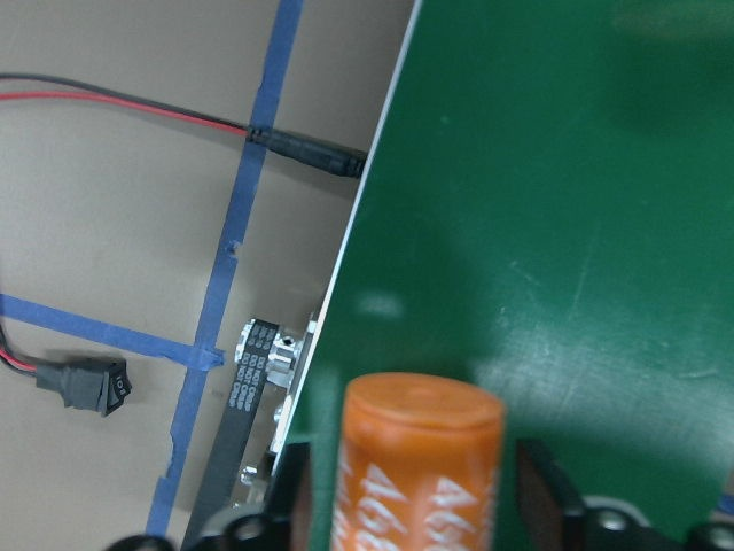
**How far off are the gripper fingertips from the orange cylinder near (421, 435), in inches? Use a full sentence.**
The straight-line distance between the gripper tips and the orange cylinder near (421, 435) is 1.1 in.

